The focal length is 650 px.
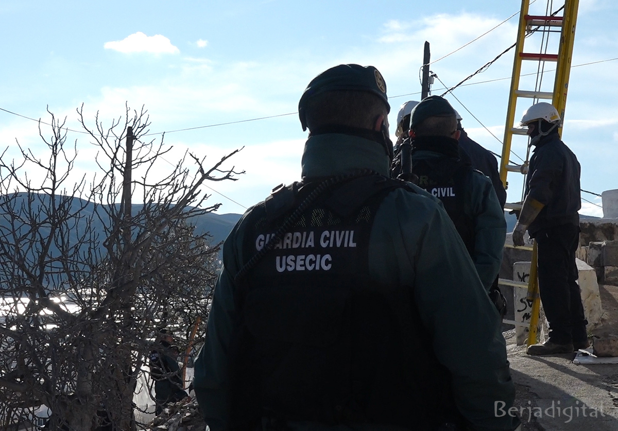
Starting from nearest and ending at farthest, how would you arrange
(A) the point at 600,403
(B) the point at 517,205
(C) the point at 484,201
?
(C) the point at 484,201 → (A) the point at 600,403 → (B) the point at 517,205

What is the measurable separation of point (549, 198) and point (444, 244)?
373 cm

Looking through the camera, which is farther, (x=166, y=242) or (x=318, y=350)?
(x=166, y=242)

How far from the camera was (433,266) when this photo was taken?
55.3 inches

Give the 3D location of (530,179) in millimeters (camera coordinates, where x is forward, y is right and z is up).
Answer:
(4852, 1650, 268)

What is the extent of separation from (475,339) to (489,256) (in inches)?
66.4

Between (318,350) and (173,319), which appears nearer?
(318,350)

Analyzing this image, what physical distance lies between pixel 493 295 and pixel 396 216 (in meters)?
2.18

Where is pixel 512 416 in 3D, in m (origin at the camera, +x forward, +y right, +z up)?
(1.43, 0.45, -0.44)

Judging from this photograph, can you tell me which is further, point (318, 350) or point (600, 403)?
point (600, 403)

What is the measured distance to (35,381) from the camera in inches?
268

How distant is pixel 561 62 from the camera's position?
5.62 meters

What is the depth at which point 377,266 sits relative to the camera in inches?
56.1

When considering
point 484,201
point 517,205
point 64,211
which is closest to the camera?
point 484,201

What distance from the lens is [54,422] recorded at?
6.47 meters

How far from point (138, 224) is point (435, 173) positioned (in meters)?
5.51

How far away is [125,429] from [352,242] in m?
7.30

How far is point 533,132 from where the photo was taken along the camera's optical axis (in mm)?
5172

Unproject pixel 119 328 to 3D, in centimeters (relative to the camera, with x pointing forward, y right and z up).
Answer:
(710, -207, -123)

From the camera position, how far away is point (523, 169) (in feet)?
19.3

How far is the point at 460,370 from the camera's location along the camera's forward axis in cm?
138

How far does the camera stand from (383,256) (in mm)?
1427

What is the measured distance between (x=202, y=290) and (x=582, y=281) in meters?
4.87
